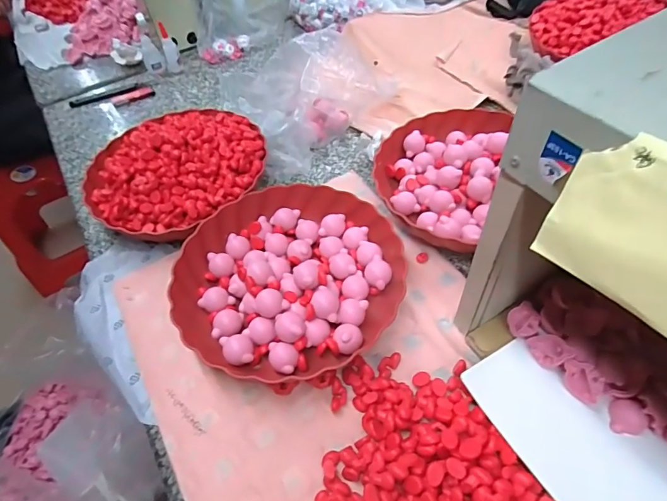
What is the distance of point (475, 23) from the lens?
2.738 ft

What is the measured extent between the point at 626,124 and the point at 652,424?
0.278 metres

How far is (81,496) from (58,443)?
16.3 centimetres

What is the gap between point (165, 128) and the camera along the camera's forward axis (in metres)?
0.559

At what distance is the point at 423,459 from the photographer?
1.099 ft

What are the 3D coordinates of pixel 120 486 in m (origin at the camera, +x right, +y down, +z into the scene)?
(-0.444, 0.490, 0.866)

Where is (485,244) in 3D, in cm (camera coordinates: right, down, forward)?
(11.8, -0.5, 32.2)

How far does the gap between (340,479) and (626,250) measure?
0.285 metres

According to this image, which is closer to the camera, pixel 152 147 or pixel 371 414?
pixel 371 414

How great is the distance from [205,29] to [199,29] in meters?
0.011

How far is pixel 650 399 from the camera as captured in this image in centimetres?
34.3

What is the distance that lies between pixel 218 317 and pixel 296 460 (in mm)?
158

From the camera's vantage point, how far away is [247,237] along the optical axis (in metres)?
0.500

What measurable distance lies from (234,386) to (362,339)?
0.135 m

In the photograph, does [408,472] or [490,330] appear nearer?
[408,472]

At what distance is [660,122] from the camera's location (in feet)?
0.626

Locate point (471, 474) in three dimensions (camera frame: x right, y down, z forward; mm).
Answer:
(107, 174, 323)

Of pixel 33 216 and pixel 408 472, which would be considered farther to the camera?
pixel 33 216

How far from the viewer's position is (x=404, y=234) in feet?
1.663

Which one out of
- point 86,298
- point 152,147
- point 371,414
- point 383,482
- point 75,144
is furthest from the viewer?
point 75,144

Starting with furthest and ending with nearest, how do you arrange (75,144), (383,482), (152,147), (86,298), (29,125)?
(29,125) > (75,144) > (152,147) > (86,298) > (383,482)

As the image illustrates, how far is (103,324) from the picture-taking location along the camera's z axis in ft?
1.530

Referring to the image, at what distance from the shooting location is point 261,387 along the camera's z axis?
1.346 feet
